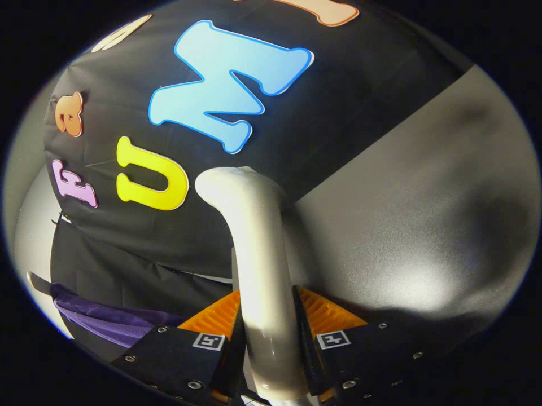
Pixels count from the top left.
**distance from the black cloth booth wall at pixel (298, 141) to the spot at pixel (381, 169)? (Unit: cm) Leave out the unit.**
38.5

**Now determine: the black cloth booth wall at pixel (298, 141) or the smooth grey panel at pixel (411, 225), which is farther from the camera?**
black cloth booth wall

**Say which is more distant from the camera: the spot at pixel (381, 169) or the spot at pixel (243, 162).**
spot at pixel (243, 162)

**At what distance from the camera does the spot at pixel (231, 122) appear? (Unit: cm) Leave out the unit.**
42.0

